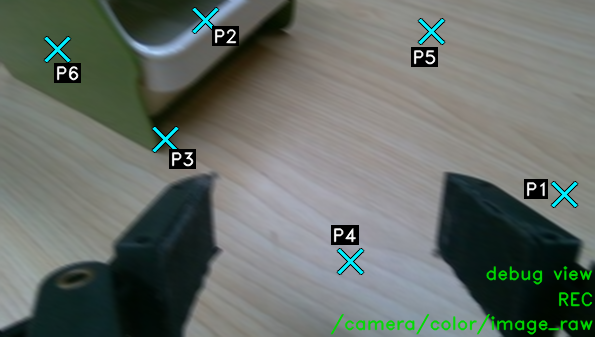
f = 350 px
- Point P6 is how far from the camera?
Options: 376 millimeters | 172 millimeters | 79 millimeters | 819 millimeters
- 172 millimeters
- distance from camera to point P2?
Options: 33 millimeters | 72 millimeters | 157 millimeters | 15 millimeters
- 157 millimeters
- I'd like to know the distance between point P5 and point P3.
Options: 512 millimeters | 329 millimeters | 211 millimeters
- 211 millimeters
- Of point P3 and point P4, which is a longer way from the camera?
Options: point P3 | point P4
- point P3
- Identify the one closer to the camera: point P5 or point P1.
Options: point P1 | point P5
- point P1
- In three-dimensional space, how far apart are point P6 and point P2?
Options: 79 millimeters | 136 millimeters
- 79 millimeters
